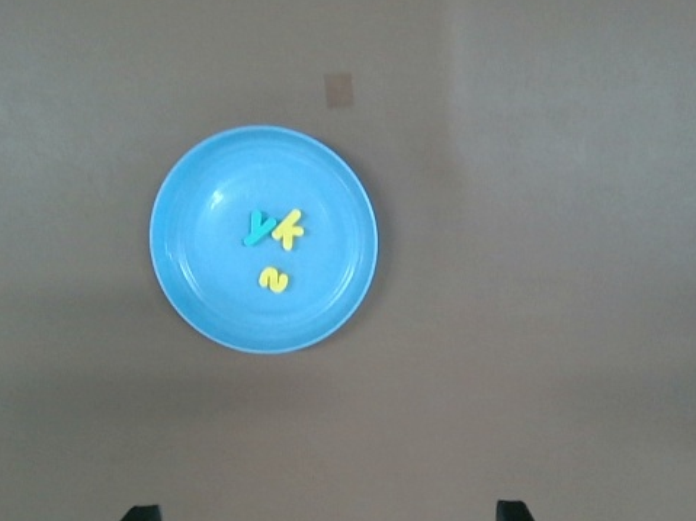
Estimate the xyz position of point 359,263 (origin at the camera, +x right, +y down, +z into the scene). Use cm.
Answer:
(1.1, 0.3, 50.6)

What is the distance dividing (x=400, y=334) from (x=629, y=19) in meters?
0.344

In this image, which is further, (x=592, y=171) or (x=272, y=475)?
(x=272, y=475)

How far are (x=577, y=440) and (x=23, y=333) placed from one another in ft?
1.773

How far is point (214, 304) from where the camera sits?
51.6 centimetres

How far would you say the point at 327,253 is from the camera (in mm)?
512

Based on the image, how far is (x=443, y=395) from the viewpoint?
53.2 centimetres

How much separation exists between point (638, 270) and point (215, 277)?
1.287 feet

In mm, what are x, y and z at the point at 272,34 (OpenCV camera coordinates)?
(-65, -194, 499)

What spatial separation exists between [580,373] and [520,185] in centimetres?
19.1

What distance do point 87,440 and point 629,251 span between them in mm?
547

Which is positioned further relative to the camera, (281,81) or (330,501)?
(330,501)

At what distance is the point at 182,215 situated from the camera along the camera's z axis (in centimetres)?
50.3

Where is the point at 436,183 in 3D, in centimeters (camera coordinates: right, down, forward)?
(8.0, -6.9, 51.1)

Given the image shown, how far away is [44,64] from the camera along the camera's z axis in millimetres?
504

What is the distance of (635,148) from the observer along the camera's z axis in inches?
19.93

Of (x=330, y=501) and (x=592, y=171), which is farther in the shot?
(x=330, y=501)

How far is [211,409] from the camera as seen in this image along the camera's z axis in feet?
1.757

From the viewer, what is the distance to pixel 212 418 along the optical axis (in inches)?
21.12

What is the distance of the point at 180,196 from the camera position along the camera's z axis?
49.8 cm

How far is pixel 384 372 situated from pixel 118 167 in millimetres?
304
